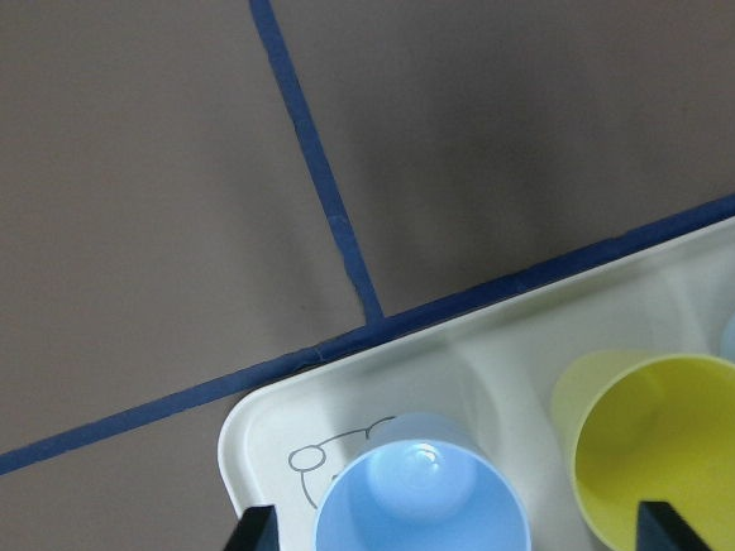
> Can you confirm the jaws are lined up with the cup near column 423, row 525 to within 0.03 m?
nope
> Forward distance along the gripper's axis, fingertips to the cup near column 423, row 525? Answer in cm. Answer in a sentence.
The fingertips would draw level with the cup near column 423, row 525 after a forward move of 11.9 cm.
